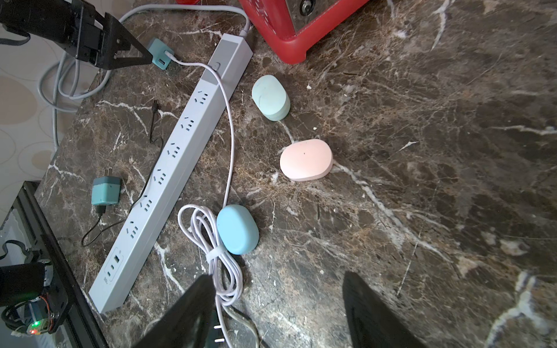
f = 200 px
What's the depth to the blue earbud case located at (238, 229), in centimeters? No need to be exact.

23

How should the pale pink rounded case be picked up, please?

Gently, by its opposite sides

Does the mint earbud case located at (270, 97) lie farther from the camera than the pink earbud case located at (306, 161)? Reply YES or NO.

YES

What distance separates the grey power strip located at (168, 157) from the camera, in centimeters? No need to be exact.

29

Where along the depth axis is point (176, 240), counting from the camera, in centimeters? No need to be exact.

30

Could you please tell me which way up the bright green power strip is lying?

The power strip is white rather than bright green, and its row of outlets faces up.

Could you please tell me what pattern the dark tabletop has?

Marble-like pale veins

